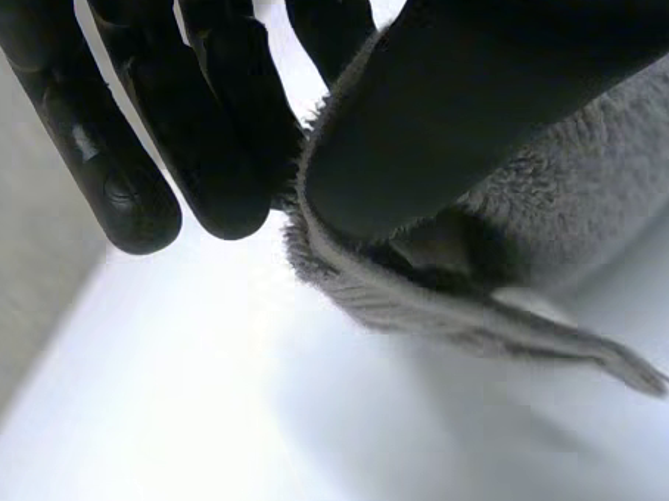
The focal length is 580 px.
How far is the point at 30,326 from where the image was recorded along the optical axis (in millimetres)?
703

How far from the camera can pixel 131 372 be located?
0.533 m

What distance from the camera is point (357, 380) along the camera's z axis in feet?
1.121

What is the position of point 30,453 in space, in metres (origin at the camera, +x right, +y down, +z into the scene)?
(-0.325, 0.217, 0.595)

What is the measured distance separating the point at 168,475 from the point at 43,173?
1.455ft

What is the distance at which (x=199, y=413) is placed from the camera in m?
0.427

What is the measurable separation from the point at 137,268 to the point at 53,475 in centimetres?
22.9

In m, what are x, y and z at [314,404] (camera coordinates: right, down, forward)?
(-0.013, 0.094, 0.355)

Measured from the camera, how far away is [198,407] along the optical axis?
43.3 centimetres

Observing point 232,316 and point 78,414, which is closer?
point 232,316

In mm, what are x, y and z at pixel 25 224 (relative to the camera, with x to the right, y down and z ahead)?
(-378, -31, 682)

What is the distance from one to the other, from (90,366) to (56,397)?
0.065 meters

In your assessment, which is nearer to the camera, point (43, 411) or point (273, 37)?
point (43, 411)

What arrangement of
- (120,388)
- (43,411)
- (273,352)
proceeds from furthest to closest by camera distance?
(43,411)
(120,388)
(273,352)

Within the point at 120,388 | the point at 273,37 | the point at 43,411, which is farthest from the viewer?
the point at 273,37

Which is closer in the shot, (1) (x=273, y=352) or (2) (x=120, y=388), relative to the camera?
(1) (x=273, y=352)

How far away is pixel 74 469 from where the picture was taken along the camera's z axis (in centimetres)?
51.3

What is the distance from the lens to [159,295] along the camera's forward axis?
0.574 metres

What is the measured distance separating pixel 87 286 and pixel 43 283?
2.11 inches

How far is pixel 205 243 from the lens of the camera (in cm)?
56.5

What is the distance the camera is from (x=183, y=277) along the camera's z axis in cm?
56.0

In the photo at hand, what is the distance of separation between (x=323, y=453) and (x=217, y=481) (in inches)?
3.64

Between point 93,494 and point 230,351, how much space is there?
17.8 cm
